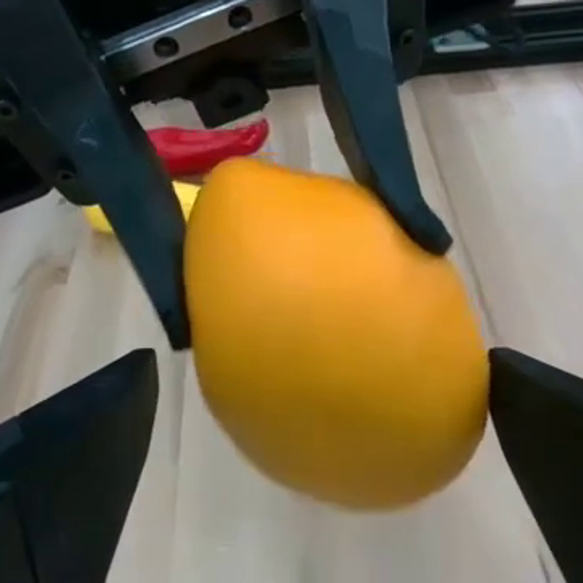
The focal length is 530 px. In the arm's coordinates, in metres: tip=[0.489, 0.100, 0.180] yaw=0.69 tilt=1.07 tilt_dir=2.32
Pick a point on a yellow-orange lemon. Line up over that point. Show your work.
Yellow-orange lemon: at (342, 358)
Where the gripper would land: (336, 377)
Gap right in the picture ≈ 0.001 m
Gap up in the picture ≈ -0.011 m (measured parallel to the ground, though from here the point appears above the landing spot)
Picture right, in the arm's axes = (cos(yaw), sin(yaw)) = (cos(0.69), sin(0.69)) = (0.771, 0.637)
Picture up, in the arm's axes = (-sin(yaw), cos(yaw)) = (-0.637, 0.771)
Move = gap right · picture right + gap up · picture up = 0.001 · (0.771, 0.637) + (-0.011) · (-0.637, 0.771) = (0.008, -0.008) m
Target = tip + move = (0.489, 0.100) + (0.008, -0.008) = (0.497, 0.092) m
Length of the move = √(0.008² + (-0.008)²) = 0.011 m
Lined up already (within 0.02 m)? 0.011 < 0.02, so yes
